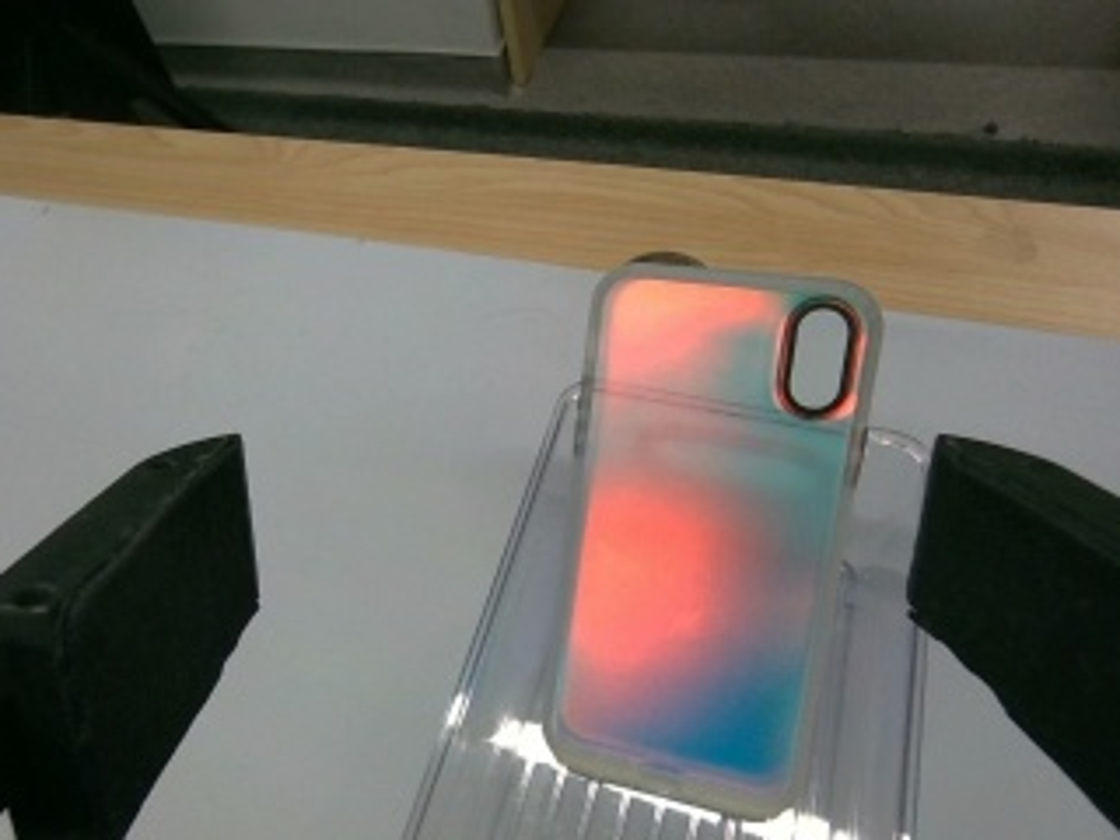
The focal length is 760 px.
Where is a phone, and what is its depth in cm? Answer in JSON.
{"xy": [722, 379], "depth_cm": 20.2}
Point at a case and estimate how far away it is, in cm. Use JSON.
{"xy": [502, 792], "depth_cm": 22.9}
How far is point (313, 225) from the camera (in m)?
0.425
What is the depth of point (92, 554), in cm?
6.7
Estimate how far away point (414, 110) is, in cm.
152.1
